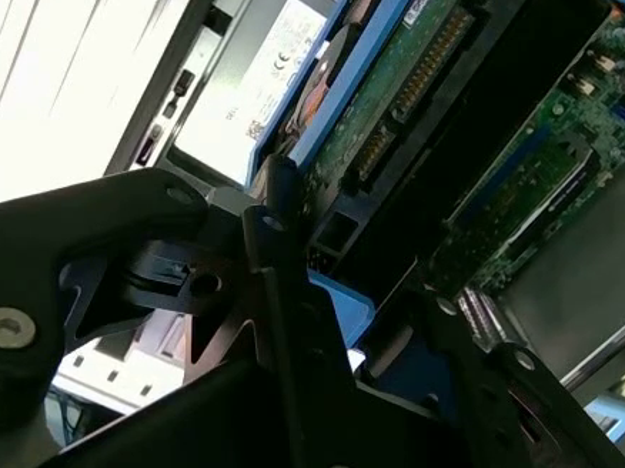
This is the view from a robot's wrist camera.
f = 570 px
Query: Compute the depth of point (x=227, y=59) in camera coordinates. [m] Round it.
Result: 0.29
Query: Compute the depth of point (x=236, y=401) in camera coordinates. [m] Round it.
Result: 0.08
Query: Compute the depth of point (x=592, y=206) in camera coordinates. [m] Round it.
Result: 0.49
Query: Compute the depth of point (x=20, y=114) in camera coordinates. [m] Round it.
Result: 0.46
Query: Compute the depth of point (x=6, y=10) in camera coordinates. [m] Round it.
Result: 0.42
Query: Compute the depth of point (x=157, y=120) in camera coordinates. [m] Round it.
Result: 0.30
